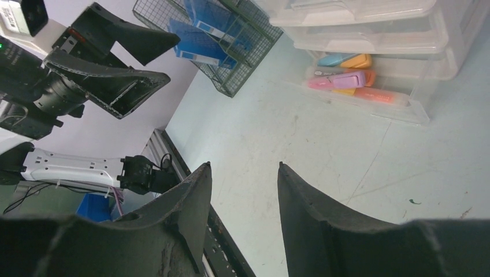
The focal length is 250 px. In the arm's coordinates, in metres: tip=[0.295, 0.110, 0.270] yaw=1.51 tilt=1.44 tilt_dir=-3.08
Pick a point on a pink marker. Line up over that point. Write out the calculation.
Pink marker: pixel (351, 80)
Spot straight below the gripper: (385, 221)
Offset right in the picture ≈ 0.017 m, ignoring height (the point only appears left of the landing spot because of the viewpoint)
Offset up in the picture ≈ 0.190 m
Picture right, in the arm's axes = (cos(yaw), sin(yaw)) = (cos(1.51), sin(1.51)) = (0.061, 0.998)
Picture up, in the arm's axes = (-sin(yaw), cos(yaw)) = (-0.998, 0.061)
Move = offset right × picture right + offset up × picture up = 0.017 × (0.061, 0.998) + 0.190 × (-0.998, 0.061) = (-0.189, 0.029) m
New position = tip + move = (0.295, 0.110) + (-0.189, 0.029) = (0.106, 0.139) m
Distance to move = √((-0.189)² + 0.029²) = 0.191 m
Lined up already (within 0.02 m)? 0.191 ≥ 0.02, so no
